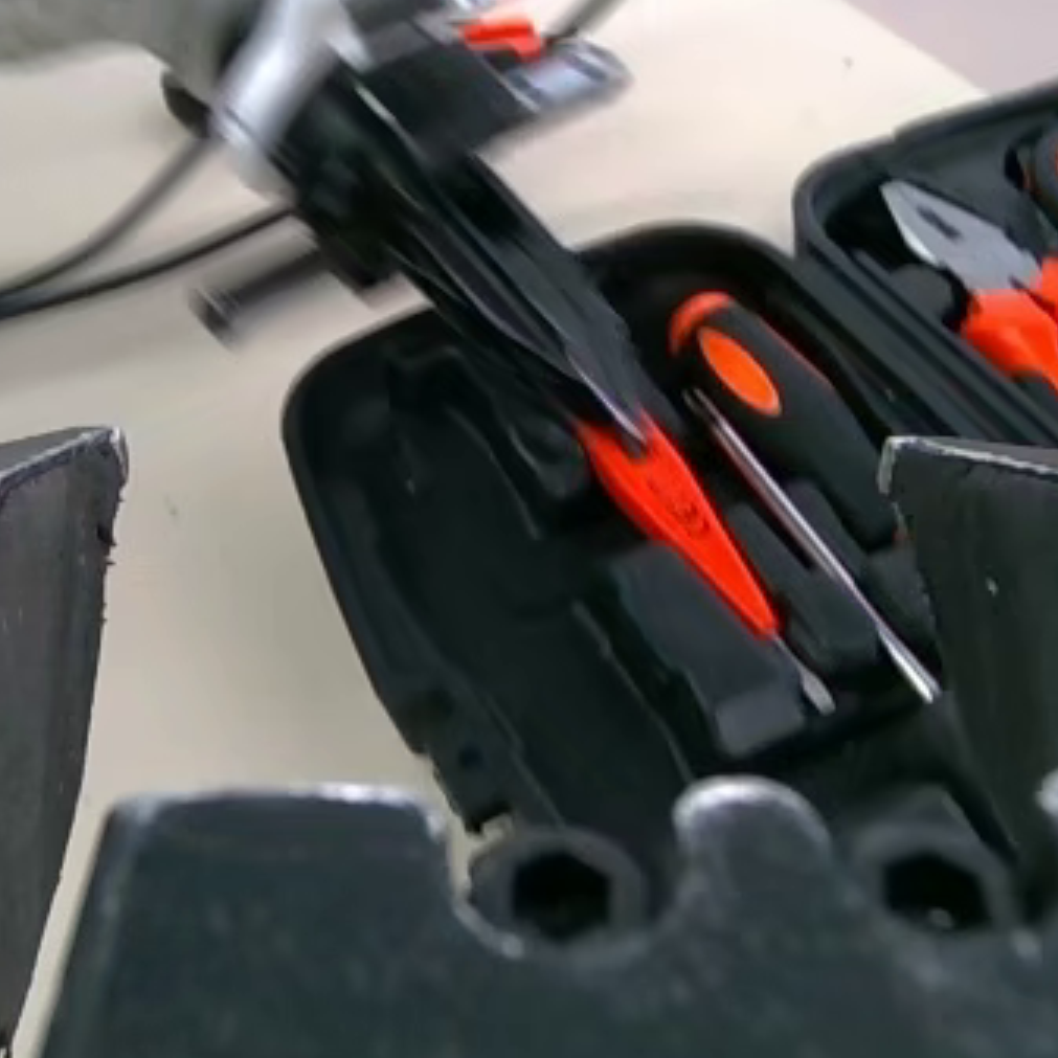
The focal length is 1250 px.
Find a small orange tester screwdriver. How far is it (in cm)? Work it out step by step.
Position in the image: (676, 516)
Opposite edges: (611, 430), (830, 705)
Size in the image = √((830 − 611)² + (705 − 430)²) = 352 px
Real size ≈ 7.8 cm
Depth = focal length × real size / size in the image = 1250 × 7.8 / 352 = 27.7 cm
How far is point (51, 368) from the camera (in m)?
0.365
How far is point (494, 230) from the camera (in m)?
0.286
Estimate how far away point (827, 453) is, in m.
0.279
